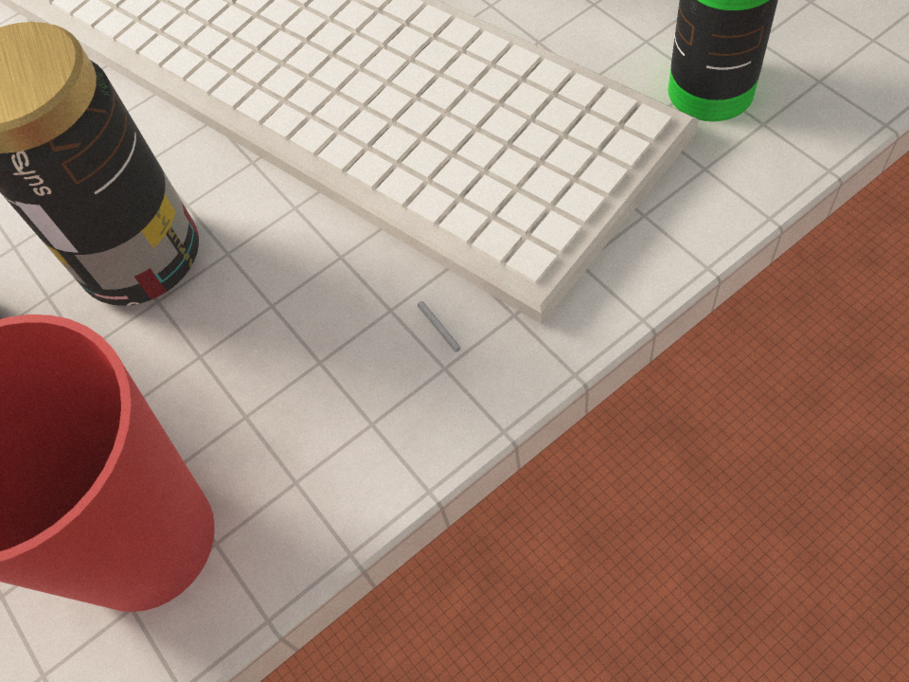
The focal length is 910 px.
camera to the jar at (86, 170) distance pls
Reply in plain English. Seen from the camera, the jar at (86, 170) lies at a depth of 35.5cm.
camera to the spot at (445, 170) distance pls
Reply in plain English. The camera depth at the spot at (445, 170) is 43.2cm.
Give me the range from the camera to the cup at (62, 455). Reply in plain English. The cup at (62, 455) sits 35.5cm from the camera.
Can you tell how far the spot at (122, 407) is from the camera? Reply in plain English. Relative to the camera, the spot at (122, 407) sits at a depth of 27.9cm.
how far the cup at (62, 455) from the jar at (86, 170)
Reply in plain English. The actual distance between the cup at (62, 455) and the jar at (86, 170) is close to 11.1cm.
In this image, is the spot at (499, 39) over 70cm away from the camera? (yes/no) No
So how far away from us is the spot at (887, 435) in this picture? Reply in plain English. In camera coordinates, the spot at (887, 435) has a depth of 121.9cm.
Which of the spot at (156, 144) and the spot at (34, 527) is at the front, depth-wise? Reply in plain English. Of the spot at (156, 144) and the spot at (34, 527), the one in front from the camera's view is the spot at (34, 527).
